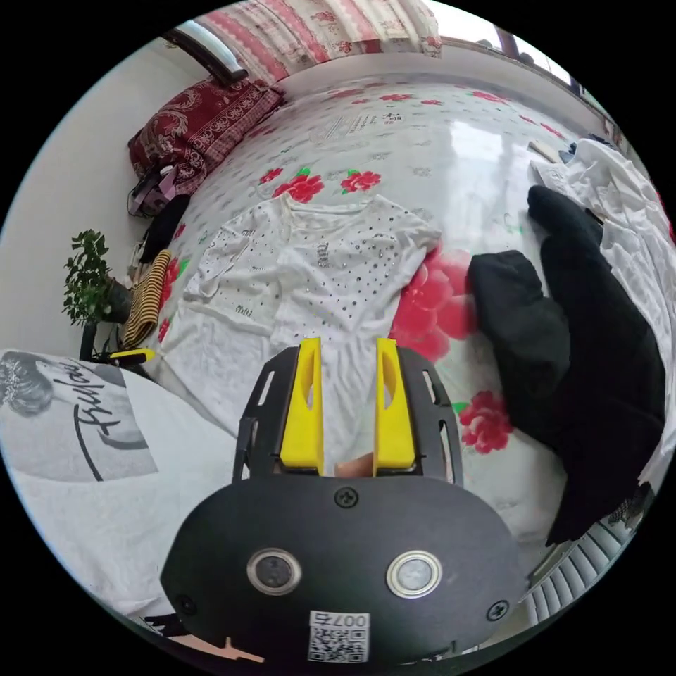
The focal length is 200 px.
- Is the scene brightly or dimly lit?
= The scene is brightly lit.
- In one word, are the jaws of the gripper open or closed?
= Open
- Compute the depth of the white short sleeve at 310,282 in camera coordinates. Measure in centimeters. Roughly is fine. Just the number.
= 28
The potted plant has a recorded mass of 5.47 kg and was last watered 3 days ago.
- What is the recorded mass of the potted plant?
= The recorded mass of the potted plant is 5.47 kg.
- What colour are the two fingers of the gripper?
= The two fingers of the gripper are yellow.
